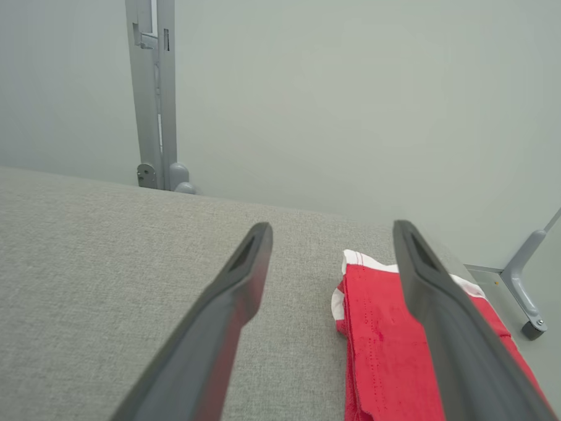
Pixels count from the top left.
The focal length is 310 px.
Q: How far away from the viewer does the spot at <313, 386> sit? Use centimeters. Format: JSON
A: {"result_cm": 22.1}
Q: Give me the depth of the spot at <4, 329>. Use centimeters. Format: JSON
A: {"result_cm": 21.8}
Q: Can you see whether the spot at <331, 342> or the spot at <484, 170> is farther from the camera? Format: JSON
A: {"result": "spot at <484, 170>"}
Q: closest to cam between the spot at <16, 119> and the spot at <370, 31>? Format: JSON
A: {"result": "spot at <370, 31>"}
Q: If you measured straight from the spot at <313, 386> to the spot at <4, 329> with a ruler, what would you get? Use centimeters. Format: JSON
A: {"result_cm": 21.3}
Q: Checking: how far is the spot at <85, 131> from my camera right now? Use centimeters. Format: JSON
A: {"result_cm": 60.9}
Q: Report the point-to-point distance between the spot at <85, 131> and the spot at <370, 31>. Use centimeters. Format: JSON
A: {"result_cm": 55.2}
